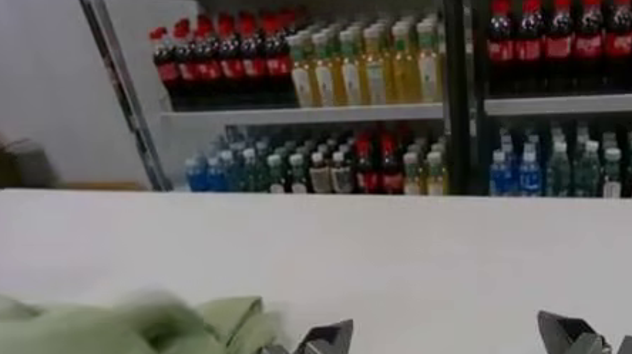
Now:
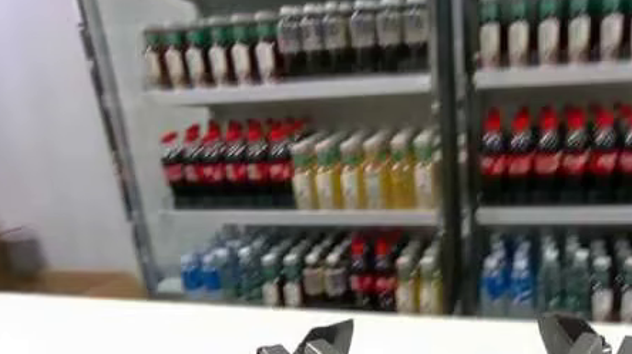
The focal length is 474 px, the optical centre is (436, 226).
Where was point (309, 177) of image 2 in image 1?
[308, 71]
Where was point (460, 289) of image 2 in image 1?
[468, 185]
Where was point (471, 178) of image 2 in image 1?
[478, 69]
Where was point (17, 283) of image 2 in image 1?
hidden
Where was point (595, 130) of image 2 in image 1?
[613, 8]
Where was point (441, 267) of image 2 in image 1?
[449, 164]
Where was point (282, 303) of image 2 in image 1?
hidden
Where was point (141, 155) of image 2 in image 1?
[132, 54]
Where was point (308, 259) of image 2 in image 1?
[313, 158]
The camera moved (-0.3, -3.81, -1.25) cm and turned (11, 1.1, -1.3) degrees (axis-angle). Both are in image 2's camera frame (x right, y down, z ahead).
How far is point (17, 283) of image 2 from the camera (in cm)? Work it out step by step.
In image 1: hidden, so can't triangulate
Depth by eye ≈ 241.5 cm
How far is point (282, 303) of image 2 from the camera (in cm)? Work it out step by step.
In image 1: hidden, so can't triangulate
Depth by eye ≈ 145.9 cm
